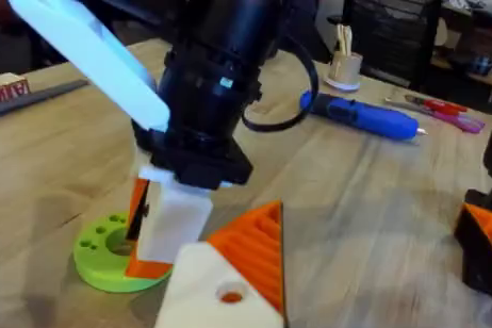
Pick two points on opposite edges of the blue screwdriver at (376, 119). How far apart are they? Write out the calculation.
Actual size ≈ 21.6 cm
Edge pixels: (315, 101), (426, 134)
Size in the image = √((426 − 315)² + (134 − 101)²) = 116 px
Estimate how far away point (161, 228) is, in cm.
25.6
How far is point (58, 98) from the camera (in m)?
0.579
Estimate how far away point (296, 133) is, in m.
0.623
